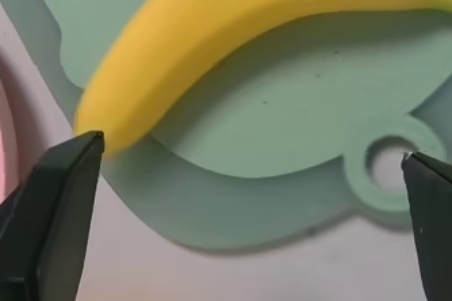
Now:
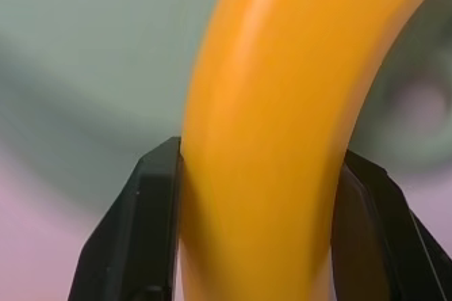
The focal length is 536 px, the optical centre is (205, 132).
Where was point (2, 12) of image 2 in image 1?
hidden
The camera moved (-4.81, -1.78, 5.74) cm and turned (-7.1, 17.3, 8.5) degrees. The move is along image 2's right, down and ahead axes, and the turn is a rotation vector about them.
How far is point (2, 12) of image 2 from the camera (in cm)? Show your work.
Match in image 1: hidden, so can't triangulate
Depth by eye ≈ 15.5 cm
